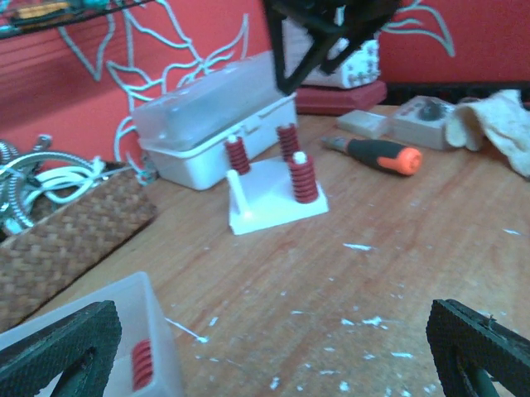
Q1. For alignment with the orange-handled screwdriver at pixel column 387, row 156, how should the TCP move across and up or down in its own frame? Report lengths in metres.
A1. right: 0.143, down: 0.052

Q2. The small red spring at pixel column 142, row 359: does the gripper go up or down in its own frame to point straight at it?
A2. down

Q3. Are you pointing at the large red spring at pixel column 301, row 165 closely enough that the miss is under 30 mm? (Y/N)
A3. N

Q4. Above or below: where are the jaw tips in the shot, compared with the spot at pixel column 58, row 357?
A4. above

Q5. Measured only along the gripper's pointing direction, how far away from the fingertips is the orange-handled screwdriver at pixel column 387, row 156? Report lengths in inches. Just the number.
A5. 12.7

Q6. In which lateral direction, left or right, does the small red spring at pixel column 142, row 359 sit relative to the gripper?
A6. left

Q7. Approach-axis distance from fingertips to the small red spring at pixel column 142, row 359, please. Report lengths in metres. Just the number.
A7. 0.093

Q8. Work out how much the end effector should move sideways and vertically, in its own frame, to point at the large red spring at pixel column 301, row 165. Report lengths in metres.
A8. right: 0.030, down: 0.048

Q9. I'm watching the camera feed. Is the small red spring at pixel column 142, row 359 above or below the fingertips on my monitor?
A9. below

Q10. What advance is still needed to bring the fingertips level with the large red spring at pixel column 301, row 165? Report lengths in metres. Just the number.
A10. 0.277

